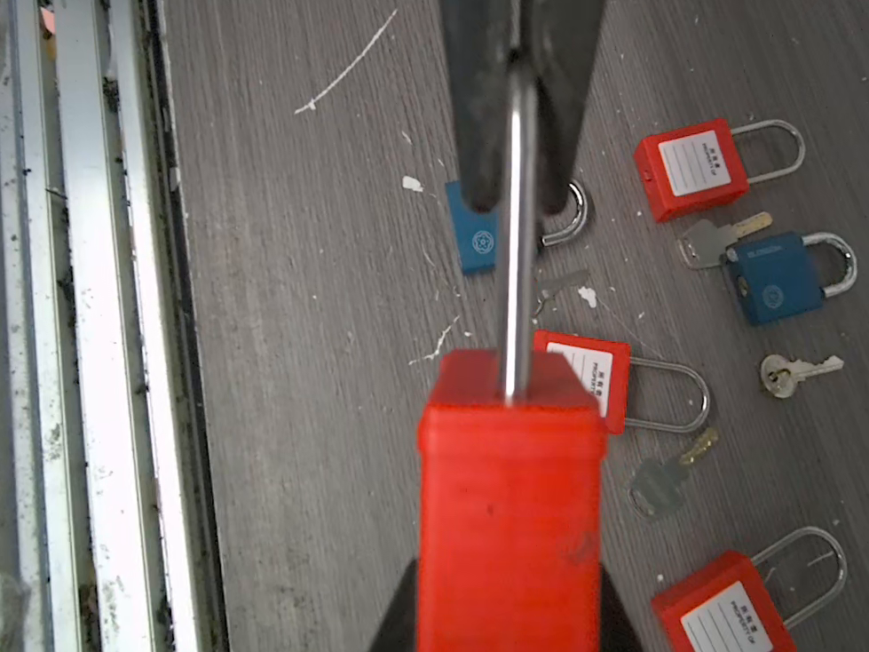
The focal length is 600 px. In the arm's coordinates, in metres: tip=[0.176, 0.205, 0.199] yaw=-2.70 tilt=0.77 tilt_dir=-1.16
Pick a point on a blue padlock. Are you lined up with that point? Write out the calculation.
Blue padlock: pixel (775, 274)
Where the gripper would land if lowered straight down: (496, 585)
Error right in the picture ≈ 0.142 m
Error up in the picture ≈ 0.092 m
Picture right, in the arm's axes = (cos(yaw), sin(yaw)) = (cos(-2.70), sin(-2.70)) = (-0.904, -0.427)
Picture up, in the arm's axes = (-sin(yaw), cos(yaw)) = (0.427, -0.904)
Move = error right × picture right + error up × picture up = 0.142 × (-0.904, -0.427) + 0.092 × (0.427, -0.904) = (-0.089, -0.144) m
Goal = tip + move = (0.176, 0.205) + (-0.089, -0.144) = (0.087, 0.061) m
Length of the move = √((-0.089)² + (-0.144)²) = 0.169 m
Lined up (within 0.02 m)? 0.169 ≥ 0.02, so no
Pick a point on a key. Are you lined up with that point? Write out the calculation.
Key: pixel (704, 245)
Where the gripper would land if lowered straight down: (496, 585)
Error right in the picture ≈ 0.113 m
Error up in the picture ≈ 0.110 m
Picture right, in the arm's axes = (cos(yaw), sin(yaw)) = (cos(-2.70), sin(-2.70)) = (-0.904, -0.427)
Picture up, in the arm's axes = (-sin(yaw), cos(yaw)) = (0.427, -0.904)
Move = error right × picture right + error up × picture up = 0.113 × (-0.904, -0.427) + 0.110 × (0.427, -0.904) = (-0.055, -0.148) m
Goal = tip + move = (0.176, 0.205) + (-0.055, -0.148) = (0.121, 0.057) m
Length of the move = √((-0.055)² + (-0.148)²) = 0.158 m
Lined up (within 0.02 m)? 0.158 ≥ 0.02, so no
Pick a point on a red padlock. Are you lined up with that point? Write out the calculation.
Red padlock: pixel (692, 170)
Where the gripper would land if lowered straight down: (496, 585)
Error right in the picture ≈ 0.103 m
Error up in the picture ≈ 0.140 m
Picture right, in the arm's axes = (cos(yaw), sin(yaw)) = (cos(-2.70), sin(-2.70)) = (-0.904, -0.427)
Picture up, in the arm's axes = (-sin(yaw), cos(yaw)) = (0.427, -0.904)
Move = error right × picture right + error up × picture up = 0.103 × (-0.904, -0.427) + 0.140 × (0.427, -0.904) = (-0.033, -0.171) m
Goal = tip + move = (0.176, 0.205) + (-0.033, -0.171) = (0.143, 0.034) m
Length of the move = √((-0.033)² + (-0.171)²) = 0.174 m
Lined up (within 0.02 m)? 0.174 ≥ 0.02, so no
